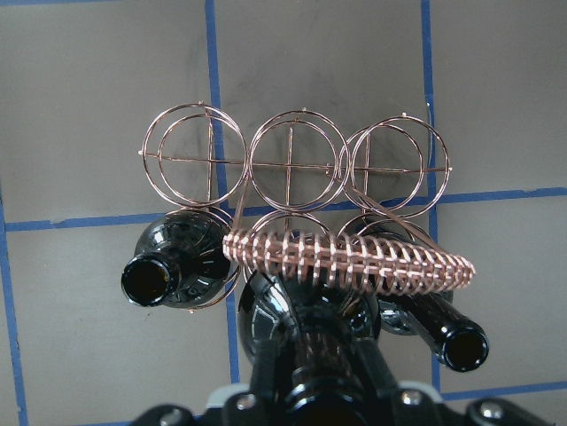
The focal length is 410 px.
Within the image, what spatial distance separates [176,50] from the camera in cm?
44.0

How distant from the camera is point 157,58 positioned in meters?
0.44

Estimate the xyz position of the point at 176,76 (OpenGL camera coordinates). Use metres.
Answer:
(-0.121, 0.145, -0.443)

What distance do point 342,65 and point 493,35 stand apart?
0.574 feet

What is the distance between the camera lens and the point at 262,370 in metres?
0.13

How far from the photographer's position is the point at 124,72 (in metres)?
0.44

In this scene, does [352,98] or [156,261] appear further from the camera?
[352,98]

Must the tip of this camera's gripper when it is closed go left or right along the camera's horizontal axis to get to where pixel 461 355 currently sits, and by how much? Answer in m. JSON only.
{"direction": "right", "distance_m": 0.082}

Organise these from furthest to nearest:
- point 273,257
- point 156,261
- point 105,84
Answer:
point 105,84 > point 156,261 > point 273,257

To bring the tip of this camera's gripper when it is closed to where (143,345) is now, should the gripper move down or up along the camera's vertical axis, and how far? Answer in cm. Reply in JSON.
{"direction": "down", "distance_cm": 9.4}

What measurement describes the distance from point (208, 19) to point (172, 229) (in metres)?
0.26

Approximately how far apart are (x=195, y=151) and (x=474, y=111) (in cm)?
31.8

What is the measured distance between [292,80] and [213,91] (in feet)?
0.29

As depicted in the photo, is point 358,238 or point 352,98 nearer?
point 358,238

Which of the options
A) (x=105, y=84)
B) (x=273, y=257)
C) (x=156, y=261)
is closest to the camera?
(x=273, y=257)

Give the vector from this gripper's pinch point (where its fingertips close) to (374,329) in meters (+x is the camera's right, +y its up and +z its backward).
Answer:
(0.032, 0.000, -0.046)

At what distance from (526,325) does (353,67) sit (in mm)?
368

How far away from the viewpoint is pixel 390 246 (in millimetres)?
147

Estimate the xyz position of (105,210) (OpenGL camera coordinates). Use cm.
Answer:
(-20.2, 0.0, -45.1)

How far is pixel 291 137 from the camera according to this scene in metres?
0.46

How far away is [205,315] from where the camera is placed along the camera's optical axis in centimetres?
46.8

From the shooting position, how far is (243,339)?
0.21 meters

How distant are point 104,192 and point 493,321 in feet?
1.56

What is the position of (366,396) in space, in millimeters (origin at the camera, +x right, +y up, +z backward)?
(22, -53, -116)

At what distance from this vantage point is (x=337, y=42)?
0.45m

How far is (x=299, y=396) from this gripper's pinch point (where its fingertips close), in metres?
0.05

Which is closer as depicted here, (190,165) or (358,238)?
(358,238)
